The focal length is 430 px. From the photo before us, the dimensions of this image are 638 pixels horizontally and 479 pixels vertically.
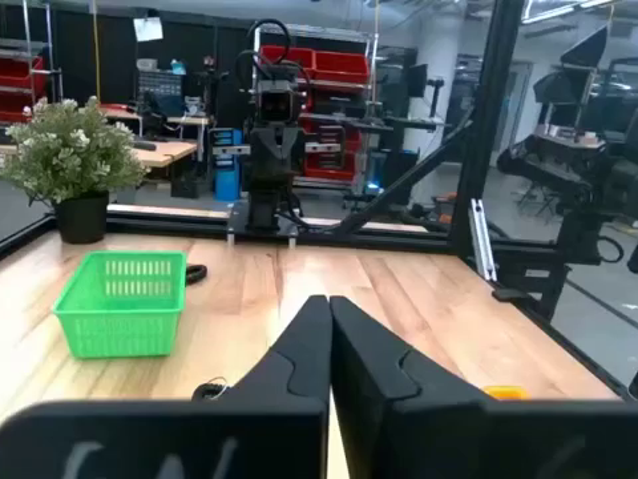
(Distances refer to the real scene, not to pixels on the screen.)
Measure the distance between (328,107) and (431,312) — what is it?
4635 mm

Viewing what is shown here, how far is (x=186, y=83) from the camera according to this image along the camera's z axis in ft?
15.828

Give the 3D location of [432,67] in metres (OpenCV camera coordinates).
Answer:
(1.228, -1.876, 4.776)

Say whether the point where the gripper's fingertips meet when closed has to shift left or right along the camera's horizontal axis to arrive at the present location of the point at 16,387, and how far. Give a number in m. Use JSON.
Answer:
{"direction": "left", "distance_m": 0.258}

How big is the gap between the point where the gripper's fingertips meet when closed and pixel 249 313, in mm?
421

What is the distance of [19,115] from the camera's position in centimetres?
434.7

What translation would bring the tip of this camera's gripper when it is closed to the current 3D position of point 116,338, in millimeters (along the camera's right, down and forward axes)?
(-191, 72, 275)

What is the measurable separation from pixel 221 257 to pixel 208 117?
4.240 metres

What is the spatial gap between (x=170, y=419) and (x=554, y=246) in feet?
3.165

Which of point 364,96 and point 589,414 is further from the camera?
point 364,96

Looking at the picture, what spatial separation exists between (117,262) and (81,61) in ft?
16.955

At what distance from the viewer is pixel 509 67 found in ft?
2.369

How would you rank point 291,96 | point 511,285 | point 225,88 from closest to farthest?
1. point 291,96
2. point 511,285
3. point 225,88

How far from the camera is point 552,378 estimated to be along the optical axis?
46.3cm

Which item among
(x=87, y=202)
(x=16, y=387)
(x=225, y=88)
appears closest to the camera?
(x=16, y=387)

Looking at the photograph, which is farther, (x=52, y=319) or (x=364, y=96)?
(x=364, y=96)

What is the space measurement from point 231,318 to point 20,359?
0.214 meters

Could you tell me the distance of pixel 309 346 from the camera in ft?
0.249

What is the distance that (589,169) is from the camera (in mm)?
840

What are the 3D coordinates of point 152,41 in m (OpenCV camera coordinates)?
(-1.889, -2.232, 4.736)

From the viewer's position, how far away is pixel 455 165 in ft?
2.649

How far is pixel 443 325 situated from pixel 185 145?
220.5 cm

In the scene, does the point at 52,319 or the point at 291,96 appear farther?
the point at 291,96

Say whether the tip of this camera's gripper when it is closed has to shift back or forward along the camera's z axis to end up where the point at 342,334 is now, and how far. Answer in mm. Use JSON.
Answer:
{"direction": "back", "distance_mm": 27}

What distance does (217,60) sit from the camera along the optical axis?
481.7 centimetres

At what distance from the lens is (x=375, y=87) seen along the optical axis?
4747 millimetres

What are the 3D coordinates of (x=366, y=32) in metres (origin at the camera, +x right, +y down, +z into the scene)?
(0.533, -2.378, 4.993)
